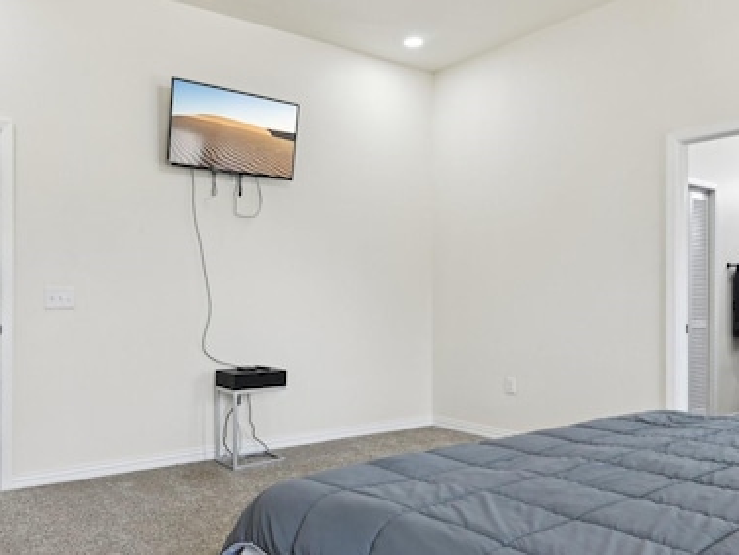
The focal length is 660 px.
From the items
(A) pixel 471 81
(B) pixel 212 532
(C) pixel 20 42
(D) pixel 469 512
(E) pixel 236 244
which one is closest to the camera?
(D) pixel 469 512

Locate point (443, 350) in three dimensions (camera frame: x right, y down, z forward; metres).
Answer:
(0.59, 0.59, 5.42)

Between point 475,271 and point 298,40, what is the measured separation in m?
2.17

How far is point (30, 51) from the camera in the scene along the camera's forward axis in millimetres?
3597

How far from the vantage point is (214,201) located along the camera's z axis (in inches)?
170

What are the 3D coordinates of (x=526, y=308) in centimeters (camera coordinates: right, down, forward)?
(110, 23, 484)

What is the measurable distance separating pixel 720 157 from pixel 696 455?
14.7ft

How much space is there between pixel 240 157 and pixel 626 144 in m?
2.44

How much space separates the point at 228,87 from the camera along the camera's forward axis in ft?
14.4

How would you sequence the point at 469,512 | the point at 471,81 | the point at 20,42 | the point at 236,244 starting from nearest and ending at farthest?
the point at 469,512, the point at 20,42, the point at 236,244, the point at 471,81

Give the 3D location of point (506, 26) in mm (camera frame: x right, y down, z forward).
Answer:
(930, -1728, 4706)

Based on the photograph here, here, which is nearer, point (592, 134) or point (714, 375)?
point (592, 134)

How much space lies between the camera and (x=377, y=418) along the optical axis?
203 inches

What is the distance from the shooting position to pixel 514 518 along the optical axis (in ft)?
4.52

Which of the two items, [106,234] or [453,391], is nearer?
[106,234]

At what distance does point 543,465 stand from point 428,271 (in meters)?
3.75

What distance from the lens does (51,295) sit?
362 centimetres

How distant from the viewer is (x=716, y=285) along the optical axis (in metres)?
5.73

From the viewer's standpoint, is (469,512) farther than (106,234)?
No

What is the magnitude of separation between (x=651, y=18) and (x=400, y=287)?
2.47 meters

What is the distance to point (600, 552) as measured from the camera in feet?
3.96

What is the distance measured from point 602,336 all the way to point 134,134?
10.6 ft

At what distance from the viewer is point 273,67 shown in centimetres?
463
